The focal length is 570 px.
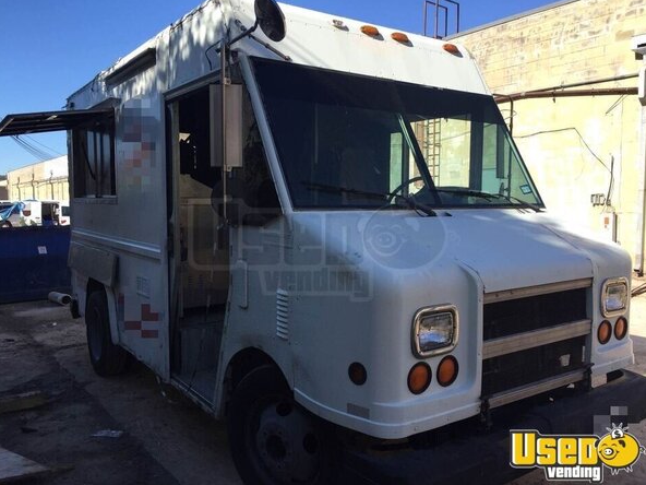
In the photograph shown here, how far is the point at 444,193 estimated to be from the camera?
350 cm

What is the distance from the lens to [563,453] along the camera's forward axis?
2.98 metres

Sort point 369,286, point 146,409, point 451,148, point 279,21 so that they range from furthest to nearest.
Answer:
point 146,409 > point 451,148 > point 279,21 > point 369,286

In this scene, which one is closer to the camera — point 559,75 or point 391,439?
point 391,439

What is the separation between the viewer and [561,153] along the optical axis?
12.1 m

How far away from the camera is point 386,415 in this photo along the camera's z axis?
2451 mm

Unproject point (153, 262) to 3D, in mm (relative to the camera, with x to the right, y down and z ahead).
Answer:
(-1313, 156, 4385)

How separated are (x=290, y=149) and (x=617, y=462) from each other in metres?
2.68

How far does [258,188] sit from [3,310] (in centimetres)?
818

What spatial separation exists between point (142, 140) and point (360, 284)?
2779 mm

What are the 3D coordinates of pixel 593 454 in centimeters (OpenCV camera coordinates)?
(148, 116, 310)

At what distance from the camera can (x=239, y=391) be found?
129 inches

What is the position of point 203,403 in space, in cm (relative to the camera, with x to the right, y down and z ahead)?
(-78, 105, 371)

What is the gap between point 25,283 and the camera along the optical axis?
10175 mm

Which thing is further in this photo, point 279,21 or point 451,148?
point 451,148

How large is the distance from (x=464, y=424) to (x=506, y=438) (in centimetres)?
21

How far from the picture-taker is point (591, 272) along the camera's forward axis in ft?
10.4

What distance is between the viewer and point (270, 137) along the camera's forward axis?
10.0 feet

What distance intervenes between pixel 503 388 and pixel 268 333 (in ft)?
4.11

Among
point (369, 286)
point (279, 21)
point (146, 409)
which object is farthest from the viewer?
point (146, 409)

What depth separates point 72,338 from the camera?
763 cm

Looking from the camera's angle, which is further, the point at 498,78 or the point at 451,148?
the point at 498,78

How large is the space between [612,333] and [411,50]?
88.4 inches
